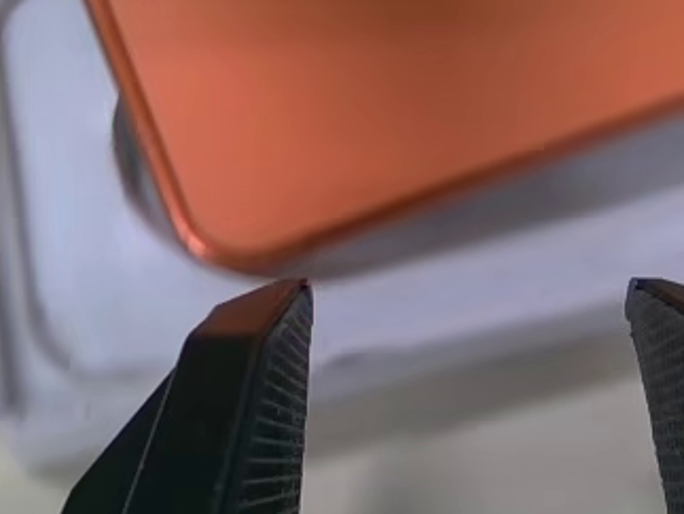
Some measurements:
If I'm looking through this camera, how far away is the surface at 174,202, in cm? -> 13.2 centimetres
If I'm looking through this camera, how far away is the surface at 7,221, in cm? -> 14.1 centimetres
If I'm looking through this camera, how far away is the surface at 411,149, in cm? -> 13.4 centimetres
